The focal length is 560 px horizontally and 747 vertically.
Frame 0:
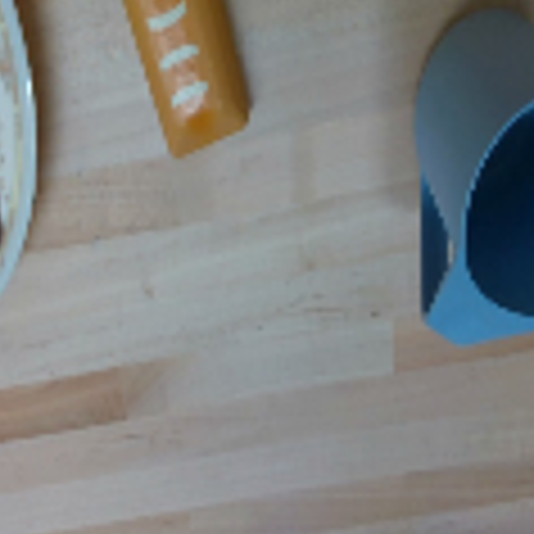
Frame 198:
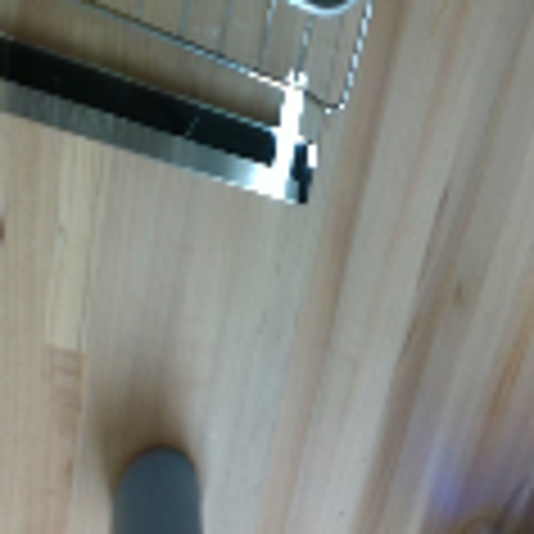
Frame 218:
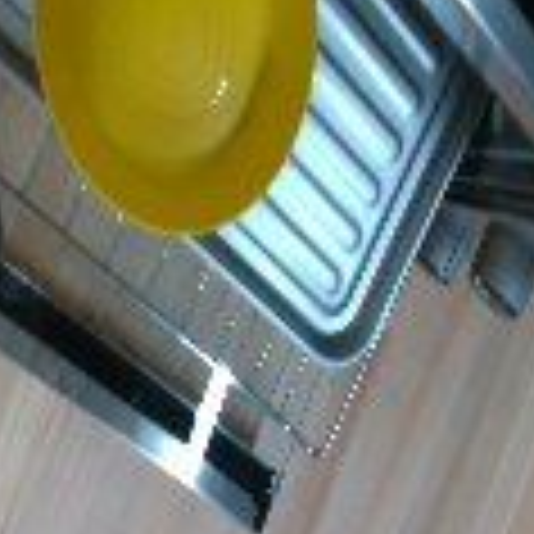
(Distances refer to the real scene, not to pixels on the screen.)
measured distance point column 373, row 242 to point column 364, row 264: 0.01 m.
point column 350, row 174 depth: 0.30 m.
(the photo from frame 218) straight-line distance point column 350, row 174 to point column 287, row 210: 0.04 m.
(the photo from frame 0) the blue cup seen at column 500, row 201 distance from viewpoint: 0.30 m.
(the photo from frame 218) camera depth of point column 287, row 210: 0.30 m.
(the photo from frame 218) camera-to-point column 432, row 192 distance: 0.30 m.
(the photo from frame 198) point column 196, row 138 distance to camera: 0.33 m.
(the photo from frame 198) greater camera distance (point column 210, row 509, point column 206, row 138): Point column 210, row 509.
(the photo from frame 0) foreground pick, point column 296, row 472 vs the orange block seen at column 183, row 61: The orange block seen at column 183, row 61.
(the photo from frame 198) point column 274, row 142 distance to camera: 0.34 m.
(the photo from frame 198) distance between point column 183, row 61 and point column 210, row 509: 0.25 m.
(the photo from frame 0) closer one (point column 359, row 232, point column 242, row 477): Point column 359, row 232.
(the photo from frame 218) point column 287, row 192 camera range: 0.30 m.
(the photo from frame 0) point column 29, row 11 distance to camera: 0.29 m.
